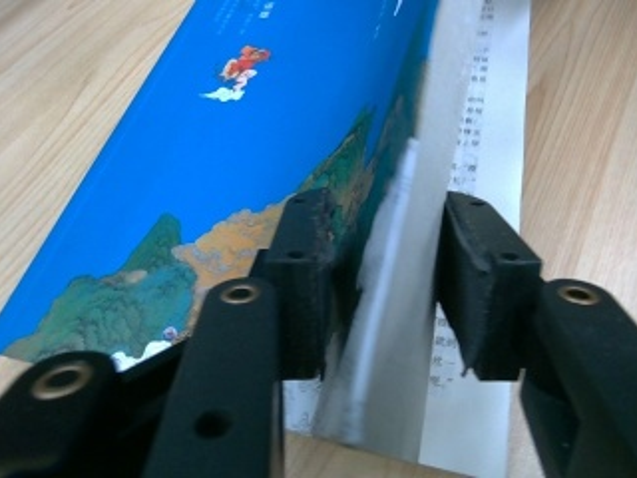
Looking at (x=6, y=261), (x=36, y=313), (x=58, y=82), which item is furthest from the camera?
(x=58, y=82)

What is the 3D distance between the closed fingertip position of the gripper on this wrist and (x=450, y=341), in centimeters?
5.9

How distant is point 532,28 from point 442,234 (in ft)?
0.616

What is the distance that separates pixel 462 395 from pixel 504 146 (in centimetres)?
10.7

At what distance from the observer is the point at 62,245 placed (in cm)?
19.4

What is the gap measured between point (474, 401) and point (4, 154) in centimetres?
25.4

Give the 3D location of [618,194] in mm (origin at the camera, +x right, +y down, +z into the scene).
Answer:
(123, -18, 166)

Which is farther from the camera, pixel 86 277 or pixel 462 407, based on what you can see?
pixel 86 277

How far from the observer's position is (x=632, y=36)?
0.206 m

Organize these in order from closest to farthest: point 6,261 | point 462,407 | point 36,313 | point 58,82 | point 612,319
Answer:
1. point 612,319
2. point 462,407
3. point 36,313
4. point 6,261
5. point 58,82

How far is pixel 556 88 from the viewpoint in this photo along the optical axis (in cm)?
19.8

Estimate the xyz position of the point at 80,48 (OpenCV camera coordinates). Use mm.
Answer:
(-143, -115, 273)

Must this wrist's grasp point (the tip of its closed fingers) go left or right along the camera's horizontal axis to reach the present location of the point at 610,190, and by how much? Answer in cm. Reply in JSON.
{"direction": "right", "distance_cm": 10.1}

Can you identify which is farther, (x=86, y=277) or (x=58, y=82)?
(x=58, y=82)

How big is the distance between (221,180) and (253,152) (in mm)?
19

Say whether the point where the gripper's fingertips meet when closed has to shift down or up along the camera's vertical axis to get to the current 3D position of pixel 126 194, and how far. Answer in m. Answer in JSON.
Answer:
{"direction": "up", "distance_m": 0.022}

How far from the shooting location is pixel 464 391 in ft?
0.469

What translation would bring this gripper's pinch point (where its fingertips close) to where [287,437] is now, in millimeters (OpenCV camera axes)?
(-30, 63, 33)

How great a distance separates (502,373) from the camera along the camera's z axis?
8.0 cm

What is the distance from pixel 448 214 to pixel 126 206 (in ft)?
0.500

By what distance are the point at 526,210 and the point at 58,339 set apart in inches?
7.50

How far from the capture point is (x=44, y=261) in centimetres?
19.3

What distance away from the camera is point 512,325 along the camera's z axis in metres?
0.077

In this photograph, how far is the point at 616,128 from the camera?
0.595ft

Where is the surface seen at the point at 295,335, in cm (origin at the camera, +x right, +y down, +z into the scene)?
(-0.4, 1.8, 8.2)

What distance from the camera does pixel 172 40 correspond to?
0.808ft

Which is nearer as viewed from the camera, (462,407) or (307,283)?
(307,283)
